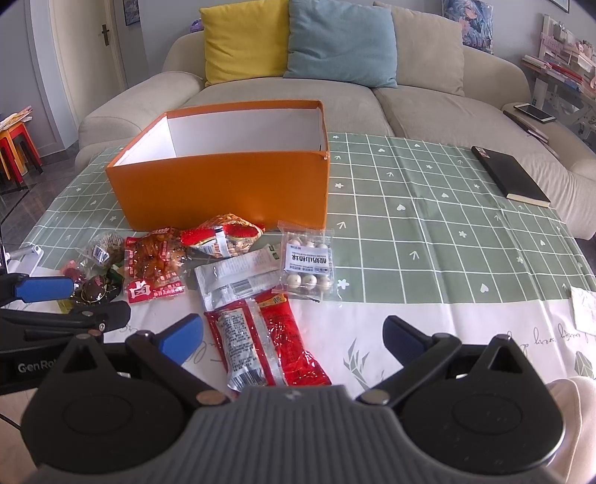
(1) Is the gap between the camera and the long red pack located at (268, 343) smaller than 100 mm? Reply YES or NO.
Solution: NO.
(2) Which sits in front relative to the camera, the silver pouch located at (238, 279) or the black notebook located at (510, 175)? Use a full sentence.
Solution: Of the silver pouch located at (238, 279) and the black notebook located at (510, 175), the camera is closer to the silver pouch.
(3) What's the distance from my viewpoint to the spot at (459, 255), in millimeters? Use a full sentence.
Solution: The spot at (459, 255) is at a depth of 337 mm.
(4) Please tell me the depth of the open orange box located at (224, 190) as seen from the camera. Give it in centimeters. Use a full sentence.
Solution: The estimated depth of the open orange box located at (224, 190) from the camera is 32.5 cm.
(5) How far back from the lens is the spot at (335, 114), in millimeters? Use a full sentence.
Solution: In this image, the depth of the spot at (335, 114) is roughly 690 mm.
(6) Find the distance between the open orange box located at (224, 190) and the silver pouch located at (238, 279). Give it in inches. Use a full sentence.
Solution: Measured in 3D, the distance from the open orange box located at (224, 190) to the silver pouch located at (238, 279) is 4.3 in.
